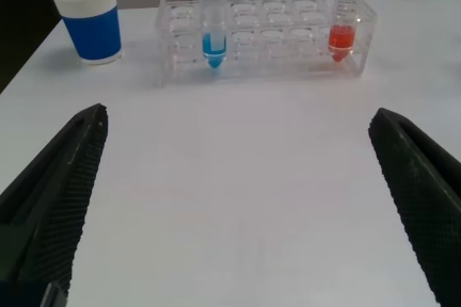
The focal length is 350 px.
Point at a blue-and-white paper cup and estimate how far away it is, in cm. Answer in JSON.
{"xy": [95, 35], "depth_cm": 43.1}
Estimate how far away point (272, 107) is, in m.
0.37
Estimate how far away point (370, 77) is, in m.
0.41
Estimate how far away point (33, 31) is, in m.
2.38
